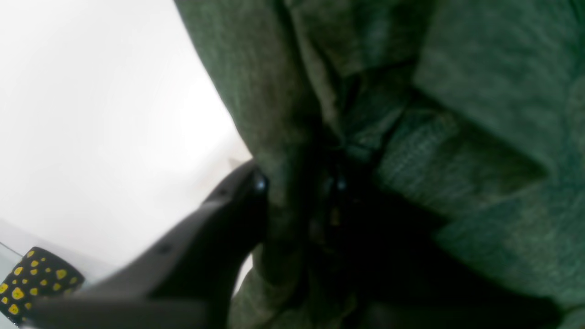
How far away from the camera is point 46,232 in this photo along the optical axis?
0.236 metres

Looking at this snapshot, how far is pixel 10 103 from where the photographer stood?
163mm
